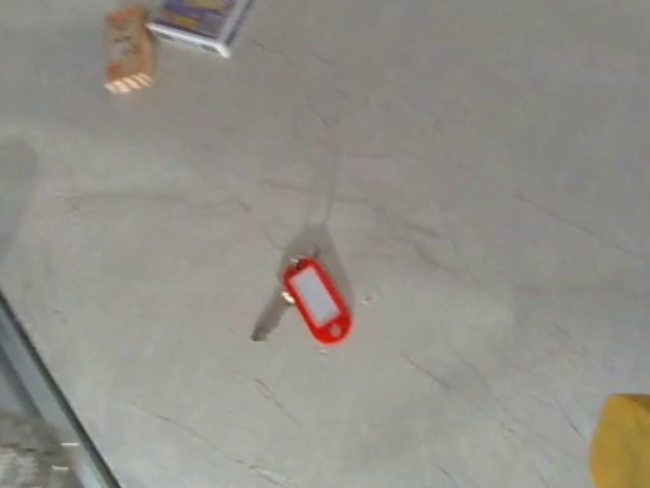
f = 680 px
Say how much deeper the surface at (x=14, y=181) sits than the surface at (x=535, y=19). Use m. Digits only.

0.059

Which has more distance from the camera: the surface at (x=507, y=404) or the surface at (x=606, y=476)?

surface at (x=507, y=404)

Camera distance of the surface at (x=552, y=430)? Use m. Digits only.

0.322

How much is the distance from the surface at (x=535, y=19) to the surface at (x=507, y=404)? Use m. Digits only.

0.206

